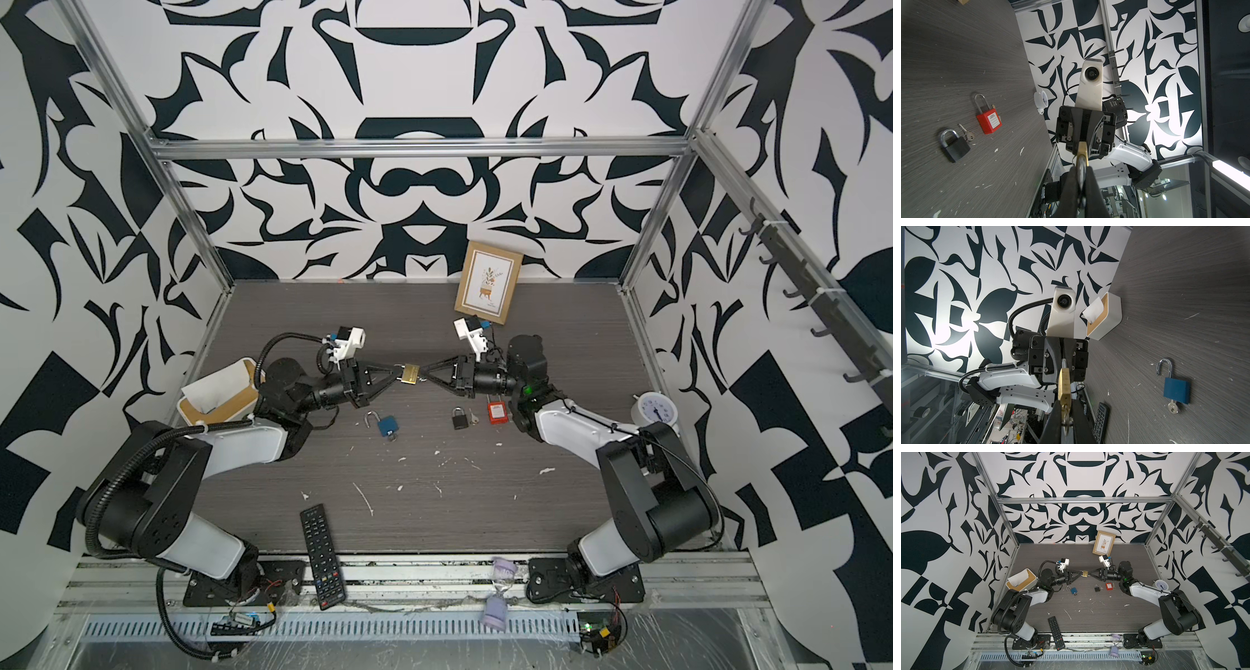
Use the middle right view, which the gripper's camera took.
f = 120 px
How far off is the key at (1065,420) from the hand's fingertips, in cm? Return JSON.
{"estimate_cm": 1.2}
